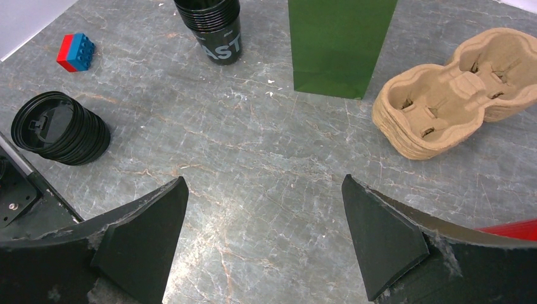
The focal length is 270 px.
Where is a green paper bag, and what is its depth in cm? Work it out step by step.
Position in the image: (338, 26)
Endpoints: (292, 49), (380, 49)
Apparent size = 380 − 292 = 88 px
True size ≈ 10.8 cm
Depth = focal length × true size / apparent size = 270 × 10.8 / 88 = 33.1 cm
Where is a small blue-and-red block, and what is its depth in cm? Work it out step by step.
Position in the image: (77, 50)
Endpoints: (70, 72), (82, 33)
Apparent size = √((82 − 70)² + (72 − 33)²) = 41 px
True size ≈ 7.6 cm
Depth = focal length × true size / apparent size = 270 × 7.6 / 41 = 50.0 cm
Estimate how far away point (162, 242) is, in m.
0.114
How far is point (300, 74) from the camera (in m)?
0.403
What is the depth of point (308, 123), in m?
0.422
